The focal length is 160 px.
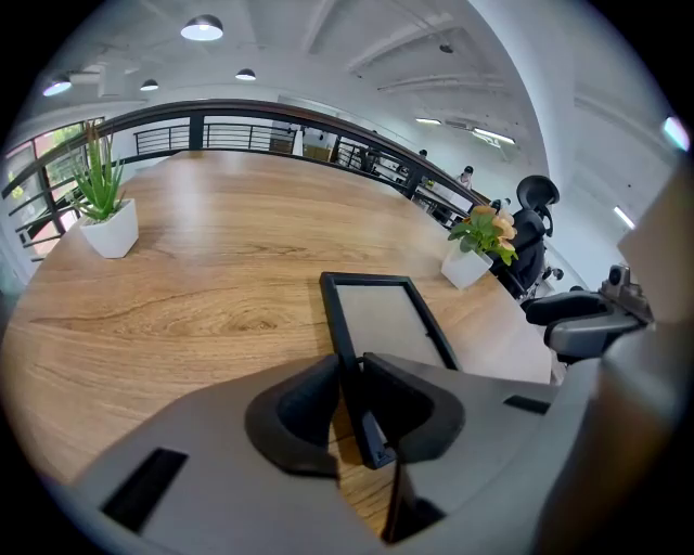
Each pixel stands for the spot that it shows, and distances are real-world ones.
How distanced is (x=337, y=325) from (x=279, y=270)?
0.080m

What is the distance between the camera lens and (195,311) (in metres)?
0.096

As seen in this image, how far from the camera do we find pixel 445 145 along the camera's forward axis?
3.635m

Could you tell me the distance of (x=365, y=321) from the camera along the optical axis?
0.452 feet

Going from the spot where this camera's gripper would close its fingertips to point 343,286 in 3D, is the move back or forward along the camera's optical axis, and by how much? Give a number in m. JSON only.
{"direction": "forward", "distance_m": 0.047}

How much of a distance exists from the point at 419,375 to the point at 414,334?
0.269 ft

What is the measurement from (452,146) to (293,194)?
5737 millimetres

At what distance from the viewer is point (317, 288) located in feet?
0.503

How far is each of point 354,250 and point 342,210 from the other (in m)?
0.133

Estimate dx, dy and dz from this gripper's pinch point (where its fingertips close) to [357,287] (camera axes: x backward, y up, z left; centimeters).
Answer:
(-5.3, 4.1, -0.2)

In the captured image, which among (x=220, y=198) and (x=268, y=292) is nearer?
(x=268, y=292)

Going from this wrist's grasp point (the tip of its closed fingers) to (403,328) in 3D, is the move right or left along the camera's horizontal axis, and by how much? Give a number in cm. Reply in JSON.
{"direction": "right", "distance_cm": 4.5}

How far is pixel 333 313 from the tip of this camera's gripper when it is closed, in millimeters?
34

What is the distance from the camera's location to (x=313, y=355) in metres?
0.108

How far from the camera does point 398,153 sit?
2.550ft

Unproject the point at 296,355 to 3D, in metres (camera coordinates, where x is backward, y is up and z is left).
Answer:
(-0.104, -0.055, 0.035)

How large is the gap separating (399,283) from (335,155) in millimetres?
5902

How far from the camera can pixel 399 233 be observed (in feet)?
1.084

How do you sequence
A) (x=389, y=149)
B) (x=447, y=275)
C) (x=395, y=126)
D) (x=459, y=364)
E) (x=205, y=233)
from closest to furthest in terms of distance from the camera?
(x=459, y=364)
(x=205, y=233)
(x=447, y=275)
(x=389, y=149)
(x=395, y=126)

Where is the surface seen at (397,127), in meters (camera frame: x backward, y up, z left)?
(-4.222, 4.976, -1.684)

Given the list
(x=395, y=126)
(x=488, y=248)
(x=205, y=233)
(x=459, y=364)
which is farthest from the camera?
(x=395, y=126)

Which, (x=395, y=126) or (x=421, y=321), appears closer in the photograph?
(x=421, y=321)

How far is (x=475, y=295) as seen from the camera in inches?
10.42

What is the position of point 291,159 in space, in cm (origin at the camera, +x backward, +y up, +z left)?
(-55.9, 46.7, 22.5)

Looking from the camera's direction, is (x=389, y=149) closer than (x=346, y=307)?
No

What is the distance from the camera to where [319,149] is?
4409mm
